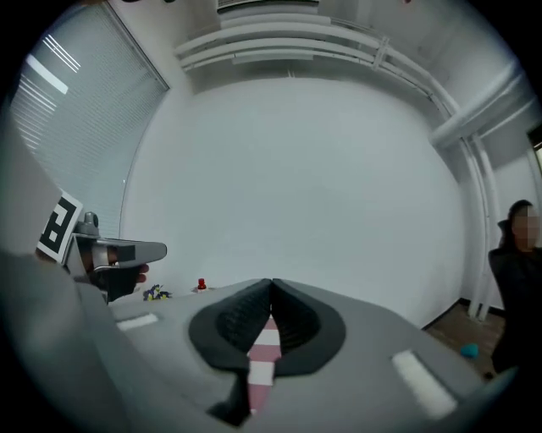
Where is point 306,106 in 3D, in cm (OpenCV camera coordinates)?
(27.6, -87.9, 80.6)

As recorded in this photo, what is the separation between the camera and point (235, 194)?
2.458 feet

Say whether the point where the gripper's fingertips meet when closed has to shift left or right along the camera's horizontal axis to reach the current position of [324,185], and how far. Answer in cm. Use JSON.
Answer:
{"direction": "right", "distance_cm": 31.9}

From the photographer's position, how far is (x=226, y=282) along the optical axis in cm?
68.3

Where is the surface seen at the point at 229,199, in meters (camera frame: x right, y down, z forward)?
(-0.255, -0.108, 0.749)

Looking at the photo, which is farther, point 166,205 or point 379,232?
point 166,205

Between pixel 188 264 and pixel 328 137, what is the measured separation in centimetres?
126.4

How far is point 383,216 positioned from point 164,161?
1.652 meters

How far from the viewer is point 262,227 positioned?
0.710 metres

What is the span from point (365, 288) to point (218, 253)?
3.014 feet

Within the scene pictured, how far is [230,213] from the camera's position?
73.7cm

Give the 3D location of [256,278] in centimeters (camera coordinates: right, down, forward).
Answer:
(-8.9, 34.6, 67.2)

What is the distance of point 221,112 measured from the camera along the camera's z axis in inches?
33.89

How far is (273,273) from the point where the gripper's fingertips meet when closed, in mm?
622

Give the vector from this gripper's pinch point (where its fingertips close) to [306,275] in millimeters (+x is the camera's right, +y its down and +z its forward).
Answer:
(199, 269, 549)

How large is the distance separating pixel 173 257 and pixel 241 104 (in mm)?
1306

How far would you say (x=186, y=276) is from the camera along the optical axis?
0.708m

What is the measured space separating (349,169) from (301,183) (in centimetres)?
33.4

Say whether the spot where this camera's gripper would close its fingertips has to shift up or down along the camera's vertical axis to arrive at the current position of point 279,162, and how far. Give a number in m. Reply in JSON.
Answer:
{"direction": "up", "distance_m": 0.388}

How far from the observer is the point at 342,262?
0.648m

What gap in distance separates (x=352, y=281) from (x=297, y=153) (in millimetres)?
847

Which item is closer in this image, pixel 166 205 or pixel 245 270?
pixel 245 270

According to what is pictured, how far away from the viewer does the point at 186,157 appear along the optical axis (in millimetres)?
821

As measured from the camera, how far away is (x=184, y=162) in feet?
2.688
